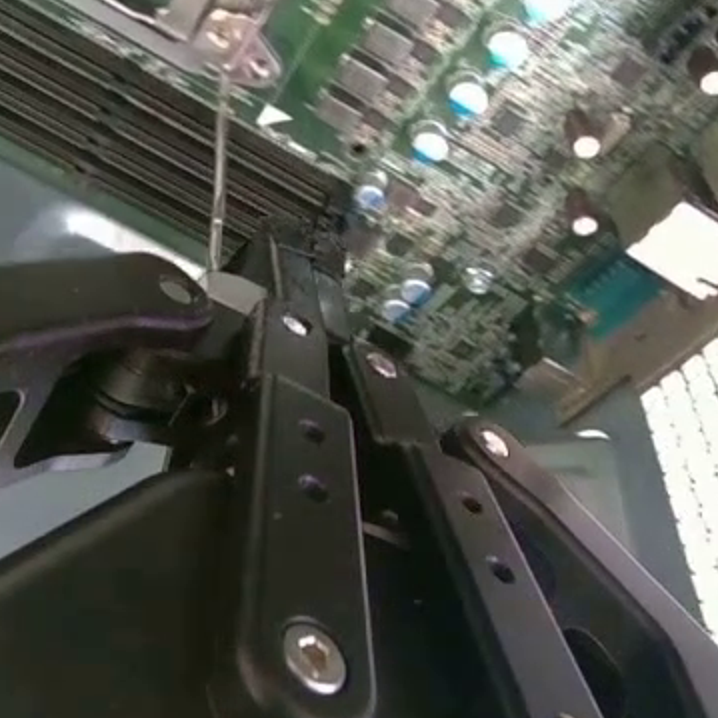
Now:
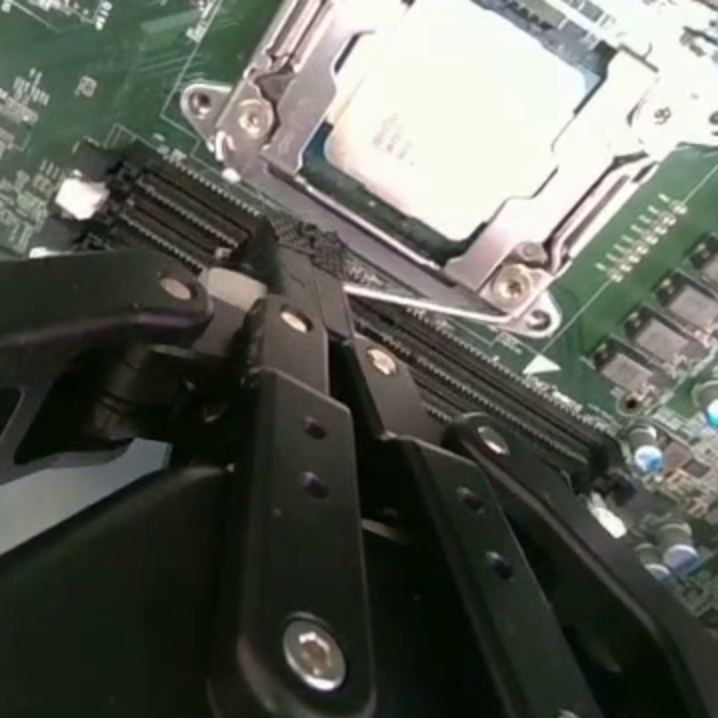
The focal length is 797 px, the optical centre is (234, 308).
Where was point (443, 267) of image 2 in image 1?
[155, 19]
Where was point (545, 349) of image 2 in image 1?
[272, 99]
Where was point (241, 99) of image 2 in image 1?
out of view
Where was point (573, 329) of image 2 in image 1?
[294, 76]
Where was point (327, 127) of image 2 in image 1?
out of view
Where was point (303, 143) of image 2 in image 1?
out of view
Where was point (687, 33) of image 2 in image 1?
out of view
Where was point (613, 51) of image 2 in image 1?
out of view
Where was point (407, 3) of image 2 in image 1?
out of view
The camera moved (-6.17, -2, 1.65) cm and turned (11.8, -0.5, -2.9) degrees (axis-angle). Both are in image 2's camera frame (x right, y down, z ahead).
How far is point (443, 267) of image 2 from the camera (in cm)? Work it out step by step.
In image 1: (155, 19)
Lens distortion: small
Without the rotation = (155, 19) rotated by (-11.8, 0.5, 2.9) degrees = (176, 191)
Parallax in x = 176 - 443 = -267 px
Pixels from centre = 176 - 234 = -58 px
Depth = (focal length × move right - pixels from centre × move ahead) / parallax = (797 × (-6.17) - (-58) × 1.65) / (-267) = (-4917.49 - (-95.7)) / (-267) = -4821.79 / (-267) = 18.1 cm
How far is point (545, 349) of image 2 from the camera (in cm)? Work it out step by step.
In image 1: (272, 99)
Lens distortion: small
Without the rotation = (272, 99) rotated by (-11.8, 0.5, 2.9) degrees = (284, 270)
Parallax in x = 284 - 545 = -261 px
Pixels from centre = 284 - 234 = 50 px
Depth = (focal length × move right - pixels from centre × move ahead) / parallax = (797 × (-6.17) - 50 × 1.65) / (-261) = (-4917.49 - 82.5) / (-261) = -4999.99 / (-261) = 19.2 cm
